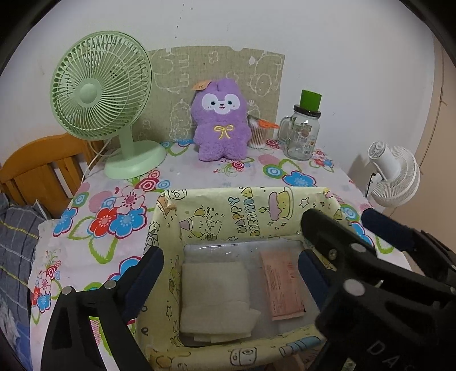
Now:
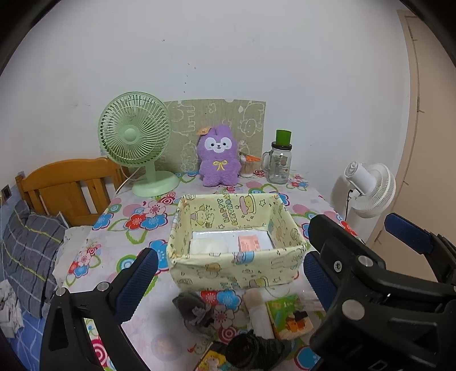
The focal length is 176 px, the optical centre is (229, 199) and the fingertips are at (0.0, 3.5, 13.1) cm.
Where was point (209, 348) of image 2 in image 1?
out of view
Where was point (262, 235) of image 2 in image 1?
[295, 249]
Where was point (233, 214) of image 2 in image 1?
[254, 221]
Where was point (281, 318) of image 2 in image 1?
out of view
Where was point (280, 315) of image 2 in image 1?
out of view
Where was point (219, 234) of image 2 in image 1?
[229, 248]
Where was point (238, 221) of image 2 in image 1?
[262, 230]
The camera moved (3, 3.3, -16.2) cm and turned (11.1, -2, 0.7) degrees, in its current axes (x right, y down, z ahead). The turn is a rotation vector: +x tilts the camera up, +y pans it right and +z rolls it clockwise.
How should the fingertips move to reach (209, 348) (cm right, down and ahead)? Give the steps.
Same point in image 1: out of view, so can't triangulate
Estimated depth ~ 16.2 cm
Right of the camera ~ -2.6 cm
Down from the camera ~ 19.0 cm
From the fingertips = (right, down, depth) - fingertips = (-2.6, 19.0, 16.2) - (0.0, 3.5, 13.1) = (-2.6, 15.5, 3.1) cm
Is that point where the fingertips would close? no
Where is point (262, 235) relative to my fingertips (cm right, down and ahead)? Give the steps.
Same point in image 1: (295, 249)
Lens distortion: small
Corrected for the turn = (295, 249) rotated by (-11.1, 2, -0.7) degrees = (309, 289)
Shift in y = 289 - 235 = 54 px
Pixels from centre = 289 - 199 = 90 px
Depth = (focal length * move down - pixels from centre * move ahead) / shift = (176 * 3.3 - 90 * (-16.2)) / 54 = (580.8 - (-1458)) / 54 = 2038.8 / 54 = 37.8 cm
Right of the camera ~ 7.3 cm
Down from the camera ~ 8.0 cm
From the fingertips = (right, down, depth) - fingertips = (7.3, 8.0, 37.8) - (0.0, 3.5, 13.1) = (7.3, 4.5, 24.7) cm
Is that point where the fingertips would close? no
